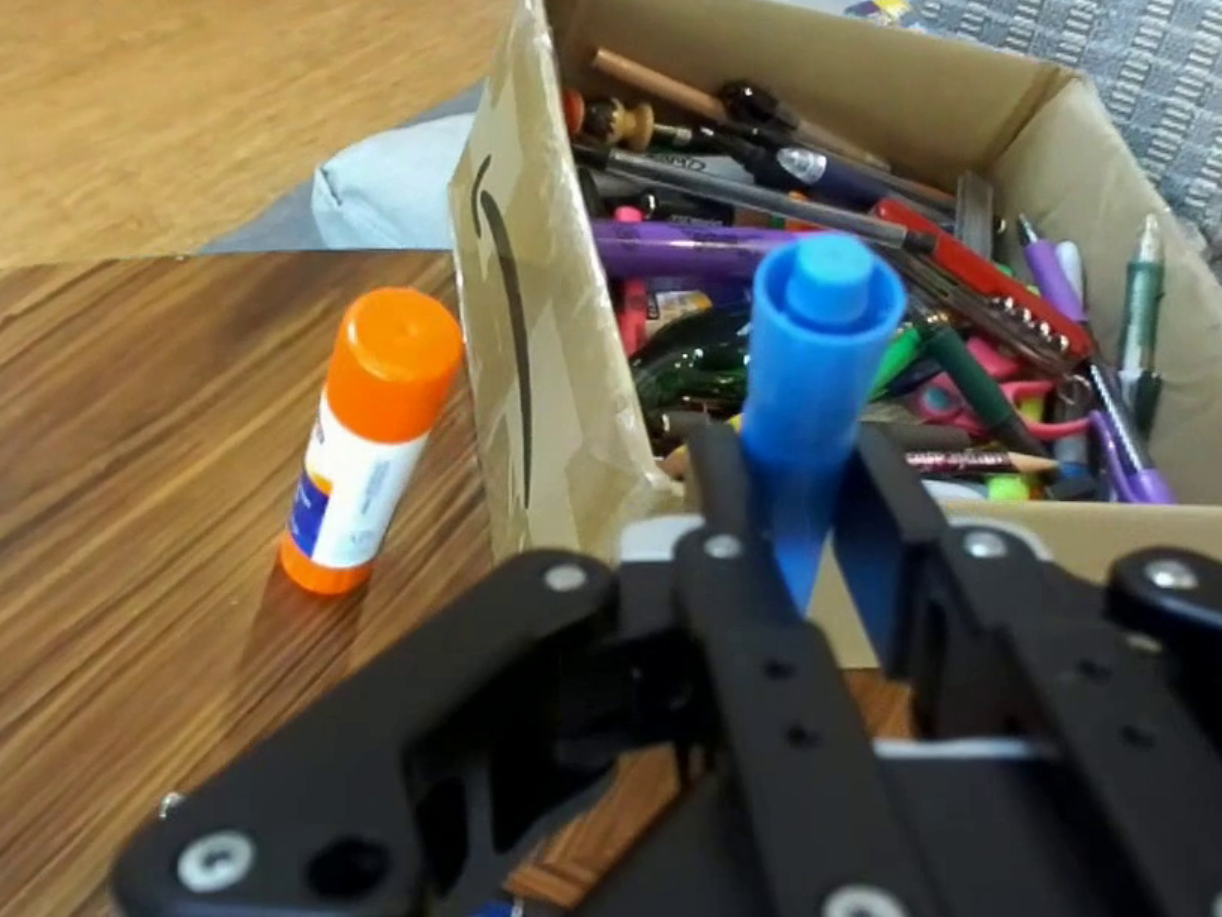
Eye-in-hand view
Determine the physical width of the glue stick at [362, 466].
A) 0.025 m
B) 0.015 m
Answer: A
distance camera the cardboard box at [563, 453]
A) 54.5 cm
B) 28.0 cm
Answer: B
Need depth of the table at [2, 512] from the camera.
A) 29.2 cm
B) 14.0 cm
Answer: A
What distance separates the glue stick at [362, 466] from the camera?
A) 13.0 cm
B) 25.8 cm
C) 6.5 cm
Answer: B
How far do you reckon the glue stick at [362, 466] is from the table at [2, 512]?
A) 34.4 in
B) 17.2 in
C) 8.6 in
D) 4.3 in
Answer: D
